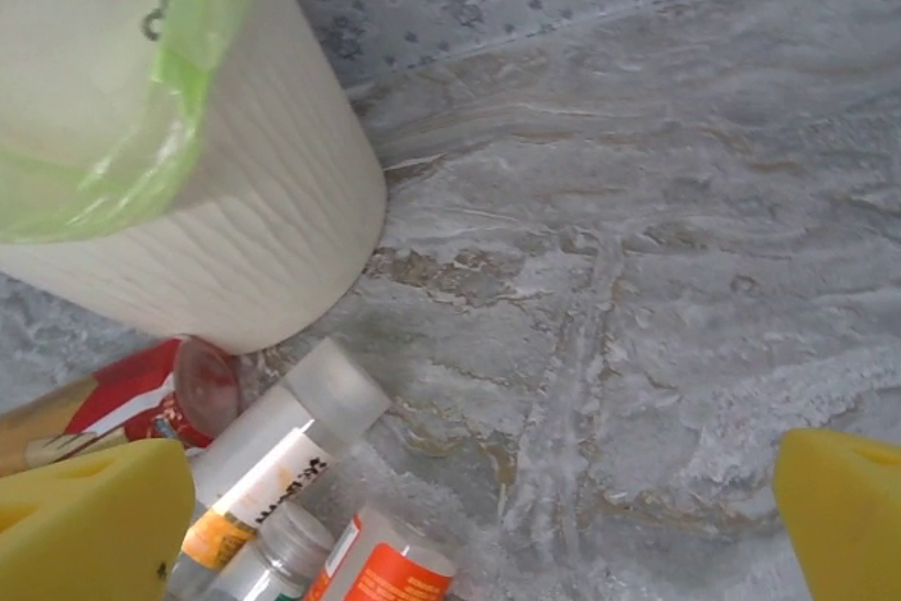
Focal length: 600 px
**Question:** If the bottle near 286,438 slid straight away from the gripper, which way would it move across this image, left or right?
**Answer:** left

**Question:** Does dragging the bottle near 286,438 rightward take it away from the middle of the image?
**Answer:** no

